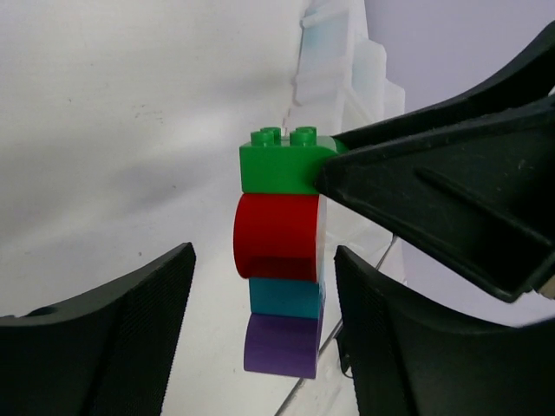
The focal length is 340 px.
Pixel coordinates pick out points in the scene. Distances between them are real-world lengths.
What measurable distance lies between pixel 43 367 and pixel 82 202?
0.667ft

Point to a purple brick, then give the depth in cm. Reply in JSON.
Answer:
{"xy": [282, 345], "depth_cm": 14.3}

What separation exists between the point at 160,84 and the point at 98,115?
0.064 m

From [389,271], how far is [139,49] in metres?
0.695

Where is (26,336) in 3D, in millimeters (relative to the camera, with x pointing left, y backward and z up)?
(38, -51, -19)

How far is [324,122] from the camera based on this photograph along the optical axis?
39.4cm

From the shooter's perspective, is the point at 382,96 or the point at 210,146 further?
the point at 382,96

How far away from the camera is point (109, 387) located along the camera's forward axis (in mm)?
77

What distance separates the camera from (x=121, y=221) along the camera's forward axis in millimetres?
257

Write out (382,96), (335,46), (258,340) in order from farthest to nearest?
(382,96) > (335,46) > (258,340)

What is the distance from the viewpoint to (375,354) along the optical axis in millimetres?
88

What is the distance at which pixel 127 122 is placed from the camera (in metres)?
0.259

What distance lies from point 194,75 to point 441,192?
266 millimetres

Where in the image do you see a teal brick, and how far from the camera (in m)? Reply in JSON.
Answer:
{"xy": [286, 297], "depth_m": 0.147}

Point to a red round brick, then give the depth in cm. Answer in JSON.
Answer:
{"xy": [277, 236], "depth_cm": 12.9}

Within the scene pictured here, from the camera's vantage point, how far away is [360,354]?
0.339 feet

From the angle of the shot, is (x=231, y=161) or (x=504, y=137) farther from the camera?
(x=231, y=161)

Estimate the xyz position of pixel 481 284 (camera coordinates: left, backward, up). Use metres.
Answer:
(-0.069, -0.113, -0.025)

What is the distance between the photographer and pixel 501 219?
110 mm

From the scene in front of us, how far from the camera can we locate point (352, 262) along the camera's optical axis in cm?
12.0
